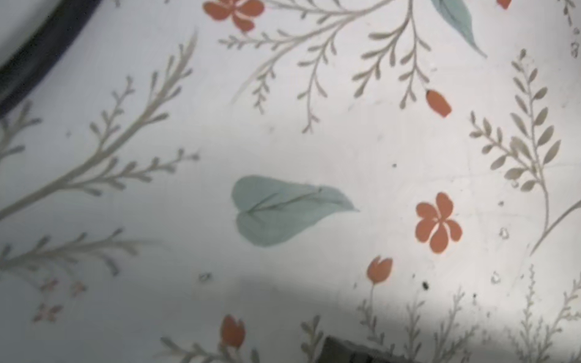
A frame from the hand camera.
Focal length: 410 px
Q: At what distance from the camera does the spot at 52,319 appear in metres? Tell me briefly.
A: That's 0.106 m.
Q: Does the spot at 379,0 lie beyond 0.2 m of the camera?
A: No.
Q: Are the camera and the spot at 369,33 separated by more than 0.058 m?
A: Yes.
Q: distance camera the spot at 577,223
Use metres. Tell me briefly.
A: It's roughly 0.125 m from the lens.
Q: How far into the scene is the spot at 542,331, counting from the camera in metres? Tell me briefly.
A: I'd estimate 0.115 m.
